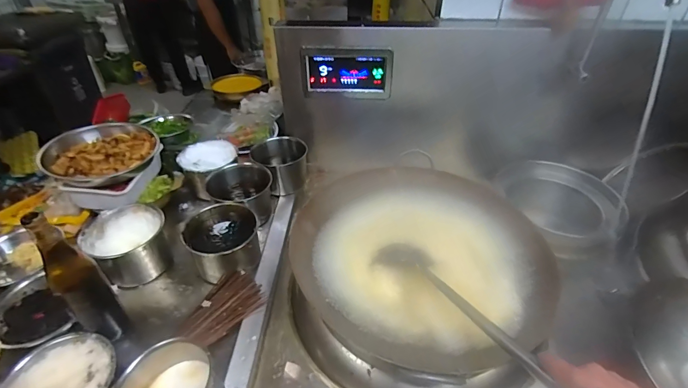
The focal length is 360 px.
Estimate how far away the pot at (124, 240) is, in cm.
78.8
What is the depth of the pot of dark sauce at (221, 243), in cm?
78.6
